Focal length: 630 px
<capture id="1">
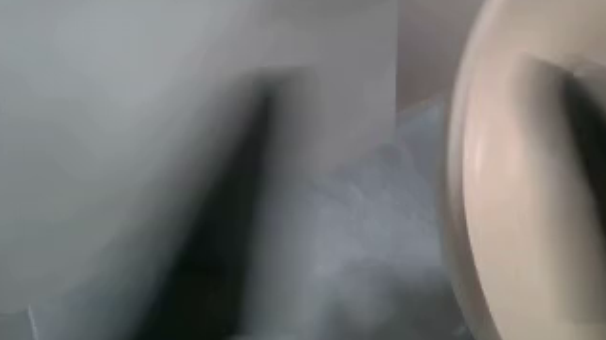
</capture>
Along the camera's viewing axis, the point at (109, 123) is 32.8 centimeters out.
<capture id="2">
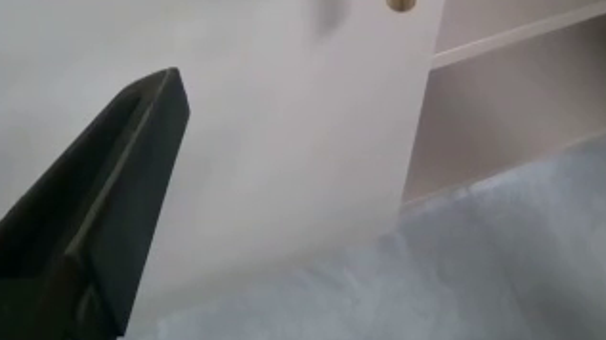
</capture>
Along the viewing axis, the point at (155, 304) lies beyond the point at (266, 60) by 30.7 centimeters.
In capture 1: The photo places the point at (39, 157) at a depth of 32.7 centimeters.
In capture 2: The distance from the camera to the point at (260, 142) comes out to 34.4 centimeters.
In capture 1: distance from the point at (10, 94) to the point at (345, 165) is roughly 47.1 centimeters
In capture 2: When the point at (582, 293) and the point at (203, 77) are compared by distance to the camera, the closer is the point at (203, 77).
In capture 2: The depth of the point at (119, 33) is 22.2 centimeters.
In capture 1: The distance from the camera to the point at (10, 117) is 28.0 centimeters.
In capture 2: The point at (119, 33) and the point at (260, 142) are 13.3 centimeters apart.
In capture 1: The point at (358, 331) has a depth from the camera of 66.3 centimeters.
